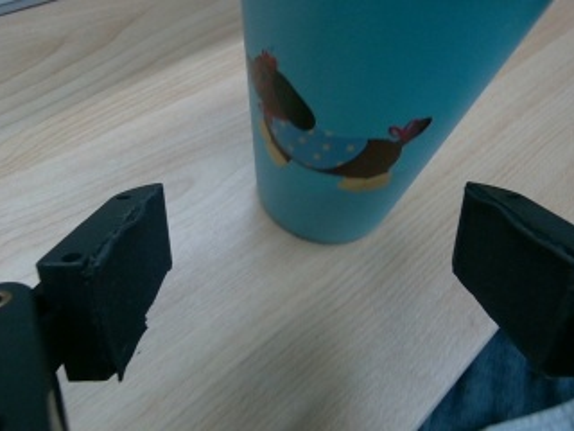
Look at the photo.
> Find the distance between the cup at [356, 108] and the camera.
9.7cm
> Pick the nearer of the spot at pixel [122, 60] and the spot at pixel [173, 245].
the spot at pixel [173, 245]
> What is the direct line distance between the cup at [356, 108] and the spot at pixel [388, 374]?
9.5cm
